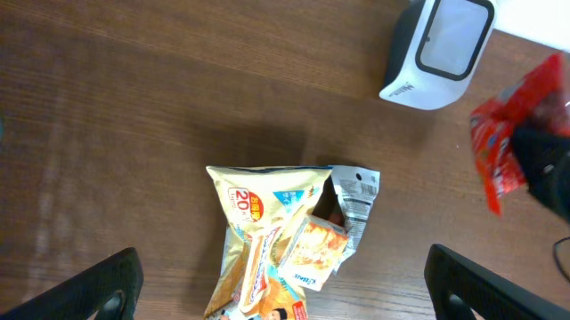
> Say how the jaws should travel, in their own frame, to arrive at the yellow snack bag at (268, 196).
Left by 0.7 in, down by 3.3 in, forward by 6.7 in.
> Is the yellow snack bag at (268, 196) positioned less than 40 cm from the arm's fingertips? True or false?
True.
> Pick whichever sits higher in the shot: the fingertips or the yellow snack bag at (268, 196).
The yellow snack bag at (268, 196).
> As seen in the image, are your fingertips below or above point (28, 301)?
Above.
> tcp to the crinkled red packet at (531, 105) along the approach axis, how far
8.7 in.
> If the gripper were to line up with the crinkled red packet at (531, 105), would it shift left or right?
Right.
